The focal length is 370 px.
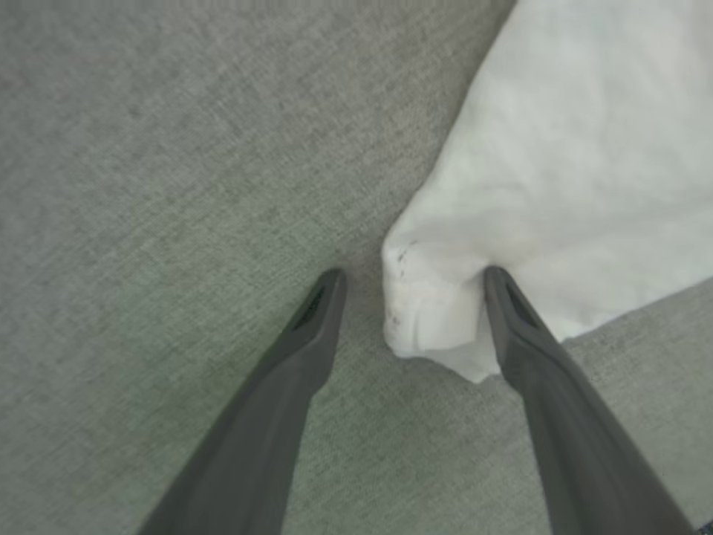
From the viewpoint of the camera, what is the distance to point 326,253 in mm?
87

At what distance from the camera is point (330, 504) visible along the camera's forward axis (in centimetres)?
11.3

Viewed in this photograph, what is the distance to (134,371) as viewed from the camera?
0.098 m

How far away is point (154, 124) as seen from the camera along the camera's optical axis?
8.0cm

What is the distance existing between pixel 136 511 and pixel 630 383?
15.3cm

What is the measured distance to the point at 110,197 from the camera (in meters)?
0.085

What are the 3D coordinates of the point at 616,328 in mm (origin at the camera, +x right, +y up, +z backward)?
(73, -17, -94)

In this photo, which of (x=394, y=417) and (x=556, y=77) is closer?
(x=556, y=77)

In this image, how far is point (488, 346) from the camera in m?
0.094

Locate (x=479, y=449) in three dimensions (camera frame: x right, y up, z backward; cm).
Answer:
(3.7, -5.6, -10.8)

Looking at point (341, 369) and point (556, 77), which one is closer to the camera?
point (556, 77)

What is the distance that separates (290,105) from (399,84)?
0.078ft

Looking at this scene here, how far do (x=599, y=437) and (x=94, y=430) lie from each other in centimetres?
12.2

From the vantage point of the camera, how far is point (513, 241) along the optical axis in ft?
0.284

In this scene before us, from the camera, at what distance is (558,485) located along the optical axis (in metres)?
0.058

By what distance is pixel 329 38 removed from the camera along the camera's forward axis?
0.240ft

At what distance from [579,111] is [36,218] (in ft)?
0.411

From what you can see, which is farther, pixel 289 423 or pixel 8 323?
pixel 8 323

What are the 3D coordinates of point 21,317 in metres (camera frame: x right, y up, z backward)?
(-0.081, -0.012, -0.095)

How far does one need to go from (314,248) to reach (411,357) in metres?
0.038

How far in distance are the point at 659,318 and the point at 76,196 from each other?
0.497 feet
